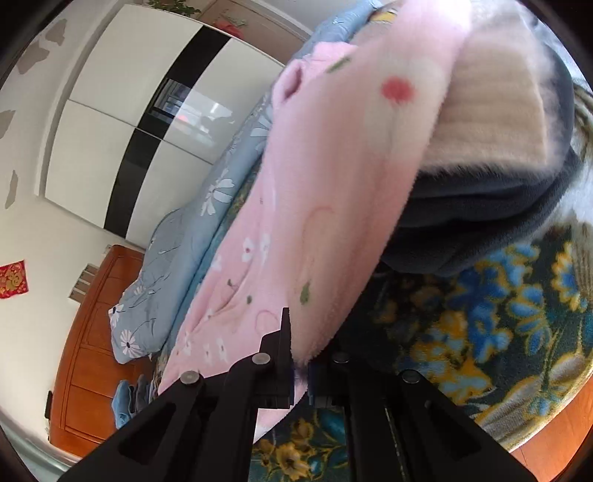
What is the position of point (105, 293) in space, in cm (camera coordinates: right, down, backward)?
(-135.3, 27.2, -118.8)

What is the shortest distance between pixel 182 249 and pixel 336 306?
0.89m

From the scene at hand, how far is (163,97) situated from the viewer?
4.112 feet

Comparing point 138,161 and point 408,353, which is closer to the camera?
point 408,353

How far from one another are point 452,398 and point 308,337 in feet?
0.30

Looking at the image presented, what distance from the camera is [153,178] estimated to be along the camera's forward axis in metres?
1.61

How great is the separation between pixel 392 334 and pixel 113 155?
2.24 meters

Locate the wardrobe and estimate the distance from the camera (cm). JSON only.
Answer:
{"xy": [122, 148], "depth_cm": 135.8}

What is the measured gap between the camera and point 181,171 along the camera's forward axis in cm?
166.2

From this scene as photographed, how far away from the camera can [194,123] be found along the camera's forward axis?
1473 millimetres

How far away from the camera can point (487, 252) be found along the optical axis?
8.3cm

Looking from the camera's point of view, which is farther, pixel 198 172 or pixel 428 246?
pixel 198 172

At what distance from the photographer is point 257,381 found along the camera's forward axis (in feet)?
0.23

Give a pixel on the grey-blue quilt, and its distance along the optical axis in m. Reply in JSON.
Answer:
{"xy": [193, 237], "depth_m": 0.703}

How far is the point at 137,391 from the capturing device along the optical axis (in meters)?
0.54

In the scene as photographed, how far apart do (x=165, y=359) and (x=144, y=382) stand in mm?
222

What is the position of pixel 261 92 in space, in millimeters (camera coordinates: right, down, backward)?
(-271, -1300, -1465)

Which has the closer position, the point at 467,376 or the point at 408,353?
the point at 467,376

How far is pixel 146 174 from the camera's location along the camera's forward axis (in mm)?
1569

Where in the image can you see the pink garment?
[319, 200]
